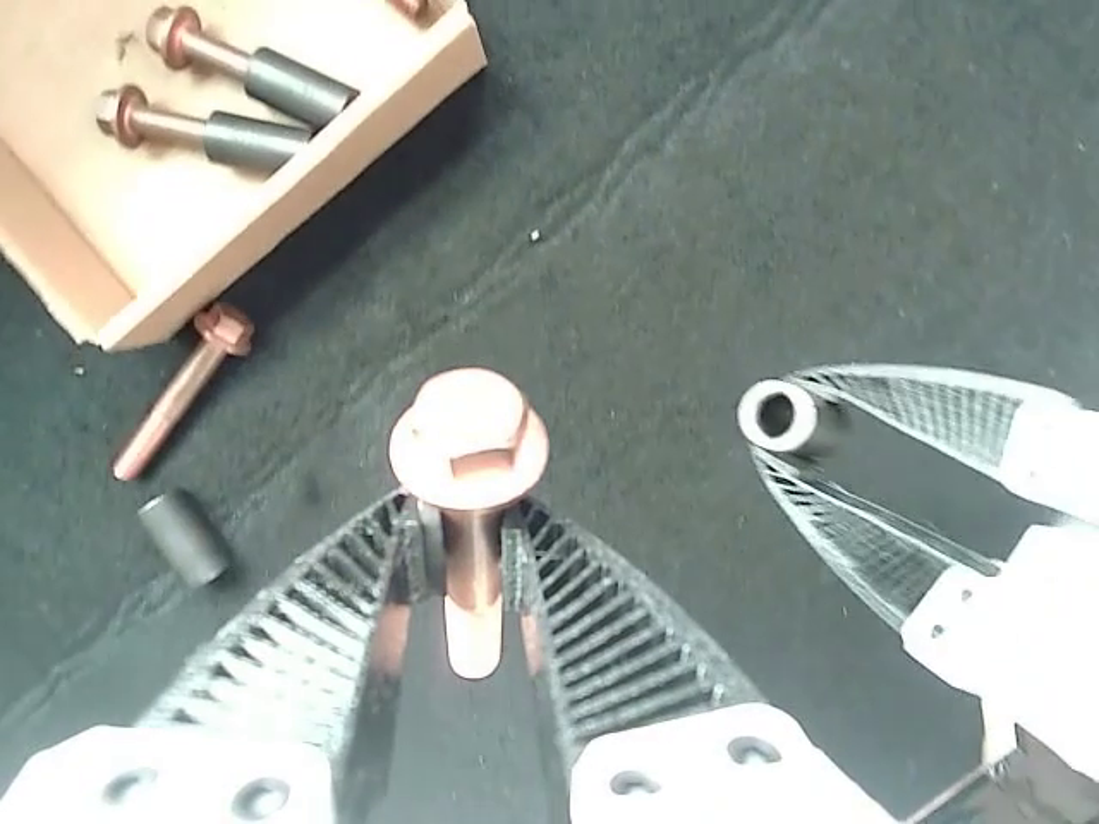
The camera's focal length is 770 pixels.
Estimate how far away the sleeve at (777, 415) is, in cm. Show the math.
Real size ≈ 1.7 cm
Endpoints: (764, 447), (791, 385)
Apparent size = sqrt((791 - 764)^2 + (447 - 385)^2) = 68 px
Distance from the camera = focal length * real size / apparent size = 770 * 1.7 / 68 = 19.2 cm
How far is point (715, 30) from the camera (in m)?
0.265
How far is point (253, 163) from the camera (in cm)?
26.8
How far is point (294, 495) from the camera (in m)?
0.293
